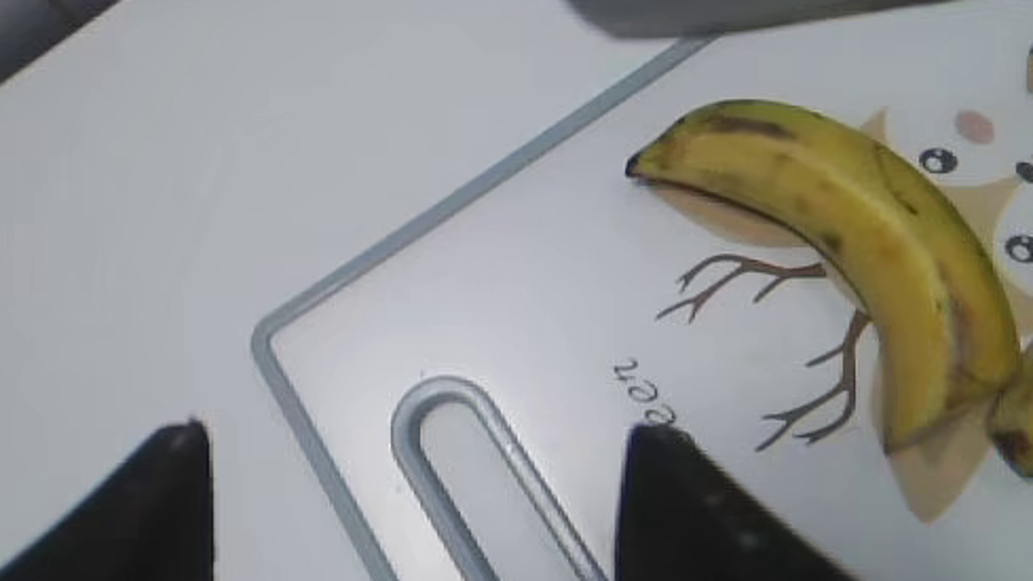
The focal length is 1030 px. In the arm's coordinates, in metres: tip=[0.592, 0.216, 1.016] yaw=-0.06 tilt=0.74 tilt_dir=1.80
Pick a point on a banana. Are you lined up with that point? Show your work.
Banana: at (782, 161)
Going straight down, the gripper lands at: (581, 571)
Offset right in the image ≈ 0.072 m
Offset up in the image ≈ 0.123 m
Image right, in the arm's axes = (cos(yaw), sin(yaw)) = (cos(-0.06), sin(-0.06)) = (0.998, -0.060)
Image up, in the arm's axes = (-sin(yaw), cos(yaw)) = (0.060, 0.998)
Move = offset right × image right + offset up × image up = 0.072 × (0.998, -0.060) + 0.123 × (0.060, 0.998) = (0.079, 0.118) m
Goal = tip + move = (0.592, 0.216) + (0.079, 0.118) = (0.671, 0.334) m
Length of the move = √(0.079² + 0.118²) = 0.142 m
Lined up (within 0.02 m)? 0.142 ≥ 0.02, so no
